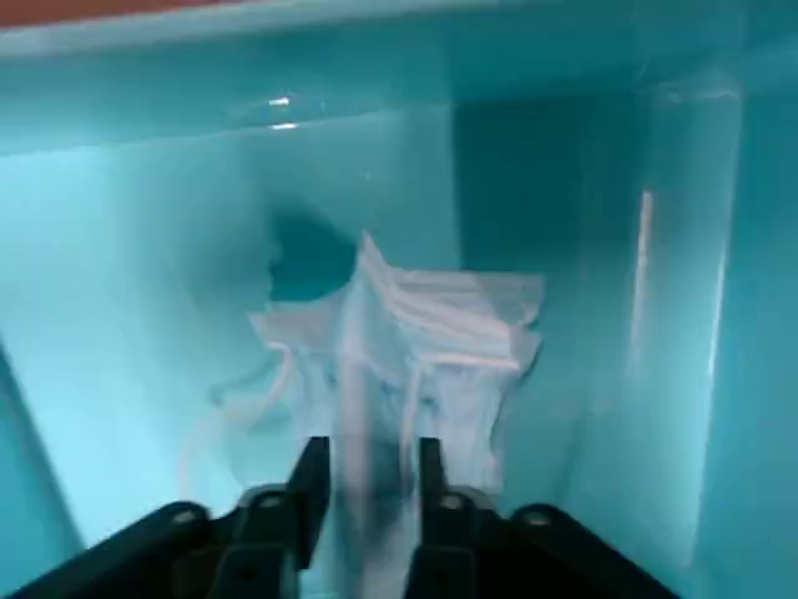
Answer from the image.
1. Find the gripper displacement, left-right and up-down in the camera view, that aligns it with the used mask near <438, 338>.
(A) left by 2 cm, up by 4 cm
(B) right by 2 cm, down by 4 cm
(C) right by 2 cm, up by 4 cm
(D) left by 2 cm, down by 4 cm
C
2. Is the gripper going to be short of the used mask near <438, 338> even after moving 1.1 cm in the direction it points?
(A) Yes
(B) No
A
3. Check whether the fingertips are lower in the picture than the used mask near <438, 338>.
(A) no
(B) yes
B
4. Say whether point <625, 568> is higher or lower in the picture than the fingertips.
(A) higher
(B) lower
B
